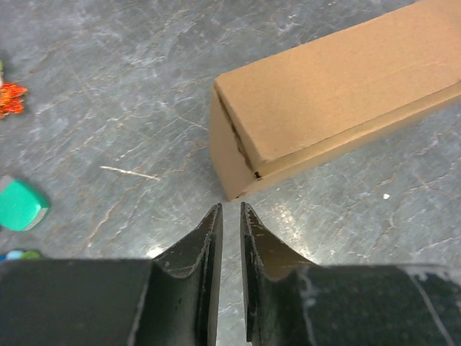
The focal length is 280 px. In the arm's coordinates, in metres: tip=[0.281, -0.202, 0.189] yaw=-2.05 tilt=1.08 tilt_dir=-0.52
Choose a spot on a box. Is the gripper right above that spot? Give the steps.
Box: at (293, 109)
Where the gripper would land: (220, 220)
Gap right in the picture: about 0.033 m
Gap up in the picture: about 0.052 m
Picture right, in the arm's axes = (cos(yaw), sin(yaw)) = (cos(-2.05), sin(-2.05)) = (-0.461, -0.887)
Picture up, in the arm's axes = (-sin(yaw), cos(yaw)) = (0.887, -0.461)
Move = gap right * picture right + gap up * picture up = 0.033 * (-0.461, -0.887) + 0.052 * (0.887, -0.461) = (0.031, -0.053) m
Goal = tip + move = (0.281, -0.202) + (0.031, -0.053) = (0.312, -0.255) m
Length of the move = sqrt(0.031^2 + (-0.053)^2) = 0.061 m
Lined up (within 0.02 m)? 0.061 >= 0.02, so no
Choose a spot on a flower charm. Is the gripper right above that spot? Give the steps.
Flower charm: at (11, 91)
Where the gripper would land: (220, 220)
Gap right in the picture: about -0.236 m
Gap up in the picture: about 0.141 m
Picture right, in the arm's axes = (cos(yaw), sin(yaw)) = (cos(-2.05), sin(-2.05)) = (-0.461, -0.887)
Picture up, in the arm's axes = (-sin(yaw), cos(yaw)) = (0.887, -0.461)
Move = gap right * picture right + gap up * picture up = -0.236 * (-0.461, -0.887) + 0.141 * (0.887, -0.461) = (0.234, 0.144) m
Goal = tip + move = (0.281, -0.202) + (0.234, 0.144) = (0.515, -0.058) m
Length of the move = sqrt(0.234^2 + 0.144^2) = 0.275 m
Lined up (within 0.02 m)? 0.275 >= 0.02, so no
